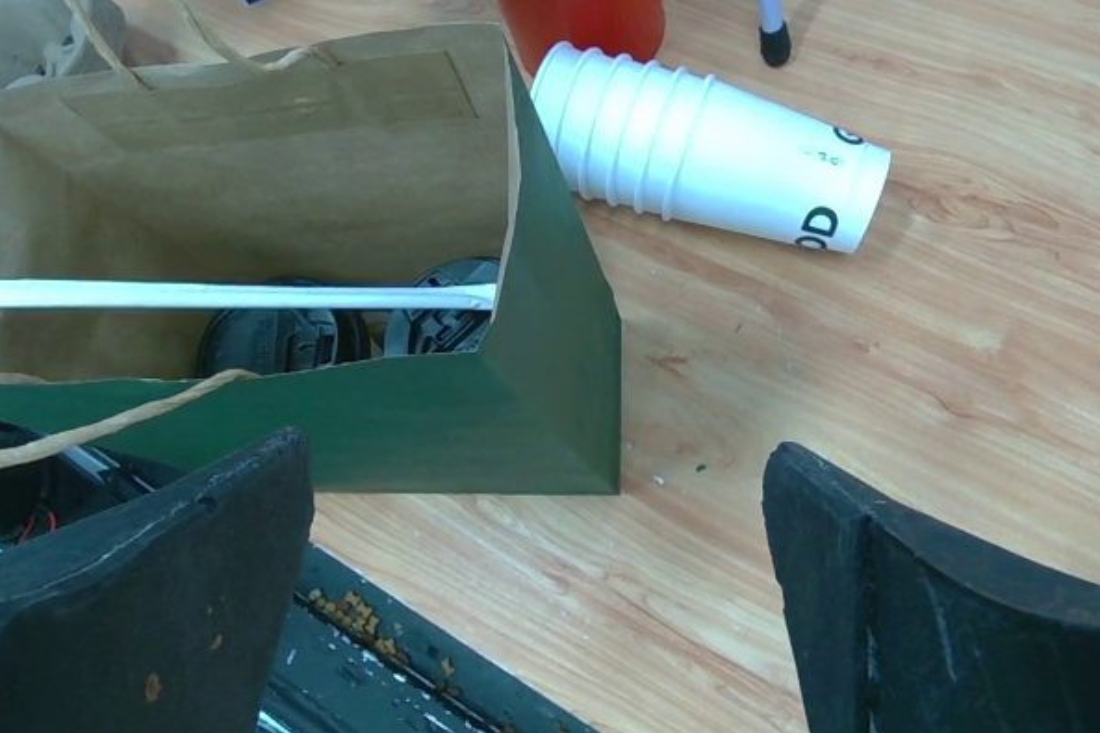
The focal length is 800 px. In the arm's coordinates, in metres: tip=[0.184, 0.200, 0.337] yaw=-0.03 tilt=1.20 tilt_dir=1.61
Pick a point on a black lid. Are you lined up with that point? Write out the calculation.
Black lid: pixel (281, 334)
Going straight down, the gripper lands at: (674, 556)
Offset right in the image: about -0.180 m
Offset up in the image: about 0.102 m
Image right, in the arm's axes = (cos(yaw), sin(yaw)) = (cos(-0.03), sin(-0.03)) = (1.000, -0.030)
Image up, in the arm's axes = (-sin(yaw), cos(yaw)) = (0.030, 1.000)
Move = offset right * image right + offset up * image up = -0.180 * (1.000, -0.030) + 0.102 * (0.030, 1.000) = (-0.177, 0.107) m
Goal = tip + move = (0.184, 0.200) + (-0.177, 0.107) = (0.007, 0.307) m
Distance to move = sqrt((-0.177)^2 + 0.107^2) = 0.207 m
Lined up (within 0.02 m)? 0.207 >= 0.02, so no
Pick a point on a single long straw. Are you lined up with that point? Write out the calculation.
Single long straw: pixel (160, 295)
Going straight down, the gripper lands at: (674, 556)
Offset right in the image: about -0.175 m
Offset up in the image: about 0.086 m
Image right, in the arm's axes = (cos(yaw), sin(yaw)) = (cos(-0.03), sin(-0.03)) = (1.000, -0.030)
Image up, in the arm's axes = (-sin(yaw), cos(yaw)) = (0.030, 1.000)
Move = offset right * image right + offset up * image up = -0.175 * (1.000, -0.030) + 0.086 * (0.030, 1.000) = (-0.172, 0.091) m
Goal = tip + move = (0.184, 0.200) + (-0.172, 0.091) = (0.012, 0.291) m
Distance to move = sqrt((-0.172)^2 + 0.091^2) = 0.195 m
Lined up (within 0.02 m)? 0.195 >= 0.02, so no
